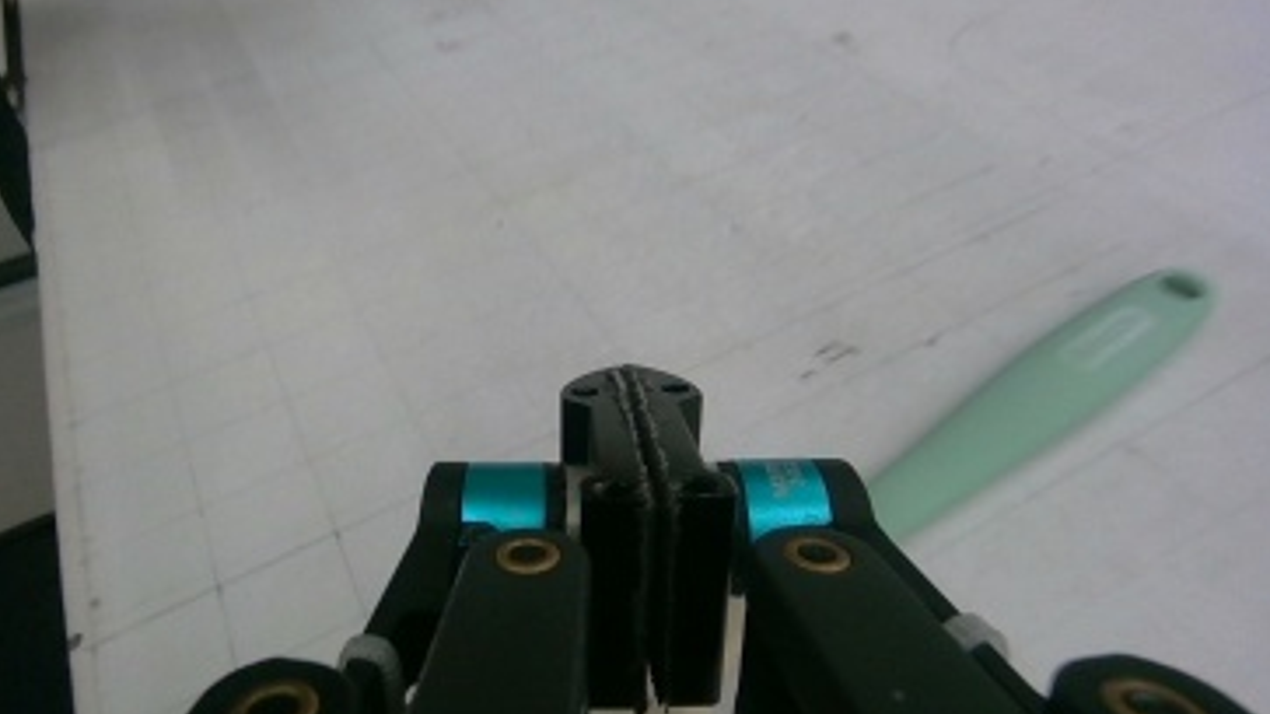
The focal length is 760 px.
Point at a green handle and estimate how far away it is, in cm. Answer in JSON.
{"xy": [1037, 407], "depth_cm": 15.1}
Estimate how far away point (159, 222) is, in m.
0.220
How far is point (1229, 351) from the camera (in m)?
0.157
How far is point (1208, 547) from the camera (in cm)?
13.0
